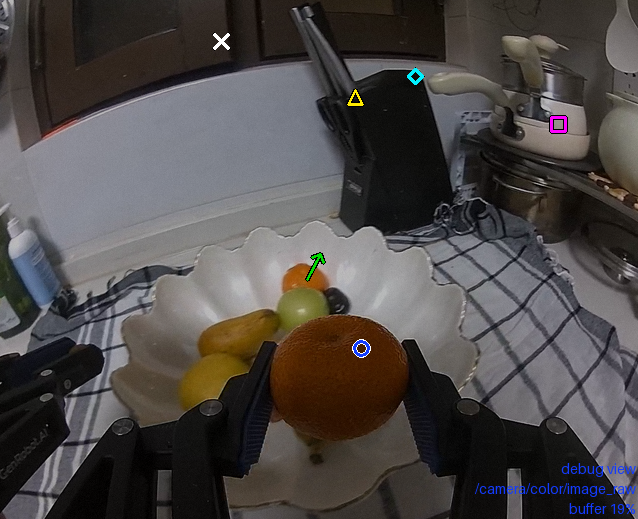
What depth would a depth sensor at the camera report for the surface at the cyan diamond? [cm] 32.8
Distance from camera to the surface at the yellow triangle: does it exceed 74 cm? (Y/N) N
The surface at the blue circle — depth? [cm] 9.2
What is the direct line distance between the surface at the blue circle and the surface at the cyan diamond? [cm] 36.4
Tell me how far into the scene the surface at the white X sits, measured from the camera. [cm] 34.6
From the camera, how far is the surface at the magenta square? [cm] 30.6
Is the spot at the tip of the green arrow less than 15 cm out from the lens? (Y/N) N
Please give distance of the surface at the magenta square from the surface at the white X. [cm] 48.6
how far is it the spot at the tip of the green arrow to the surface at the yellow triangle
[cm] 18.6
